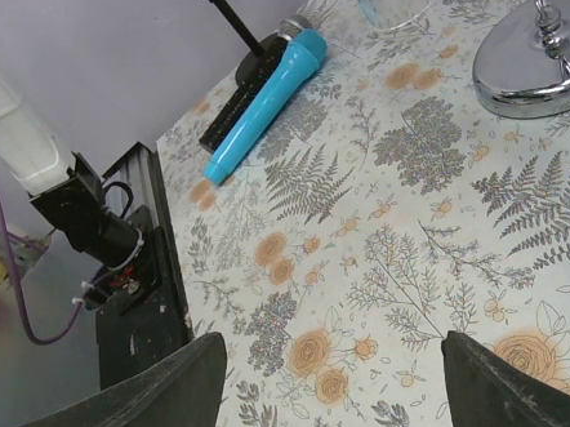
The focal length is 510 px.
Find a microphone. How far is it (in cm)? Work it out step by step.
Position in the image: (304, 54)
Endpoints: (205, 174), (320, 36)
Apparent span = √((320 − 205)² + (174 − 36)²) = 180 px
Real span ≈ 23.0 cm
Depth = focal length × real span / apparent span = 510 × 23.0 / 180 = 65.2 cm
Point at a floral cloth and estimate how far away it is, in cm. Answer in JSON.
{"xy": [396, 216], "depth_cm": 44.3}
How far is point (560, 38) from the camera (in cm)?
40.9
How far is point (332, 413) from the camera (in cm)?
37.2
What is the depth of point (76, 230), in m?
0.60
